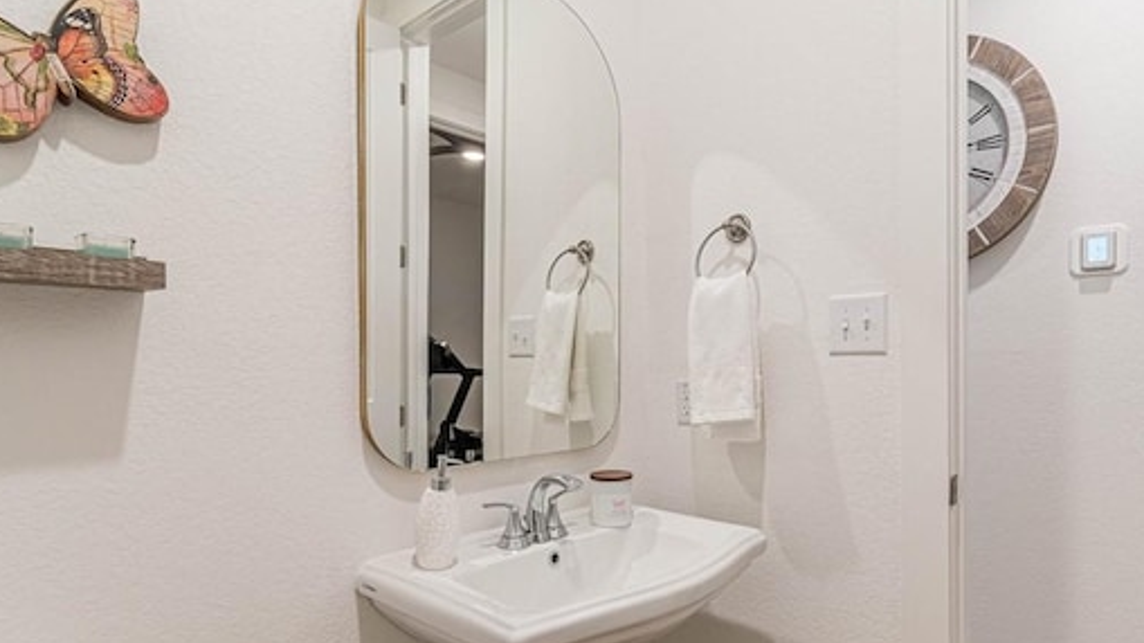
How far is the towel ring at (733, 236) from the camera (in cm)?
150.9
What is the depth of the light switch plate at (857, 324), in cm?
134.7
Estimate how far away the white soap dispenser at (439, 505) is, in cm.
115.3
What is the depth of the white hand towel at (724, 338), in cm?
142.9
